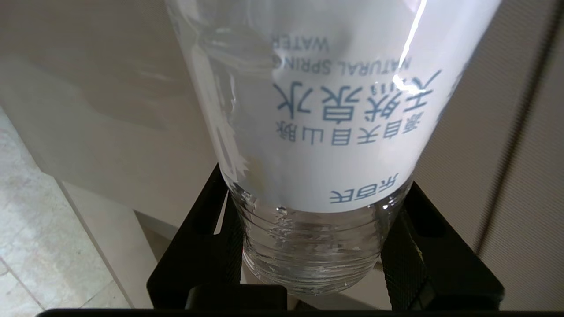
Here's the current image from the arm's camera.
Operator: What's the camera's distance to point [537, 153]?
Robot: approximately 5.6 in
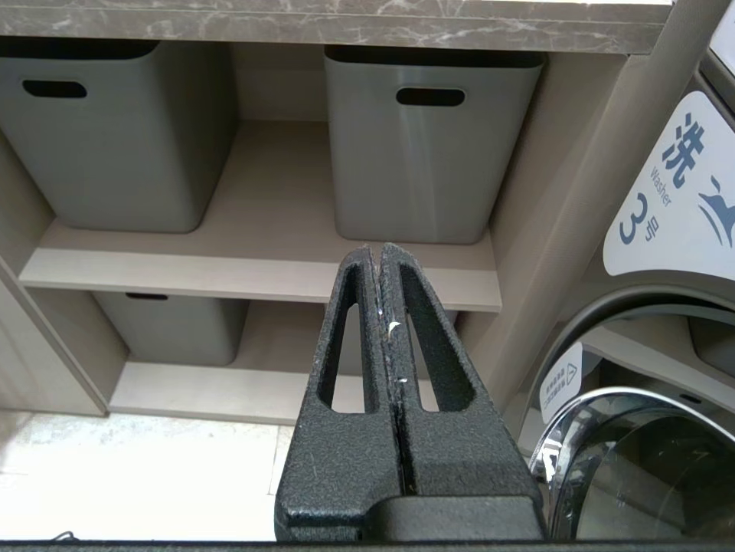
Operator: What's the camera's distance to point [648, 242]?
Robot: approximately 14.7 in
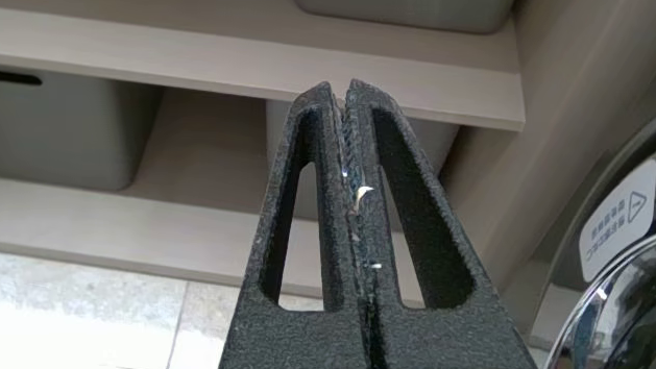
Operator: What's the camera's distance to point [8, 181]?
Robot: approximately 40.2 in
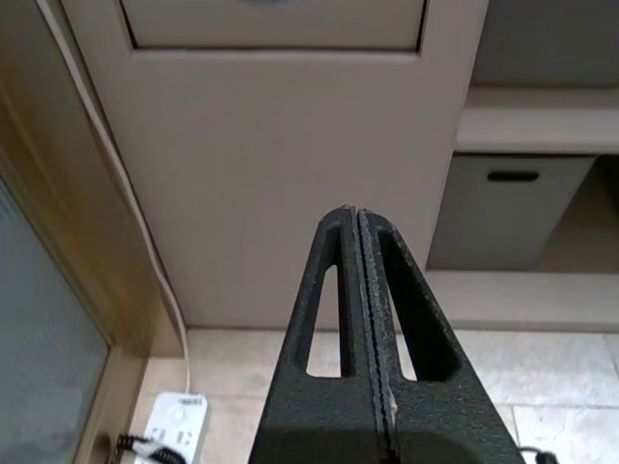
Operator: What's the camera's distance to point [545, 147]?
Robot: approximately 24.8 in
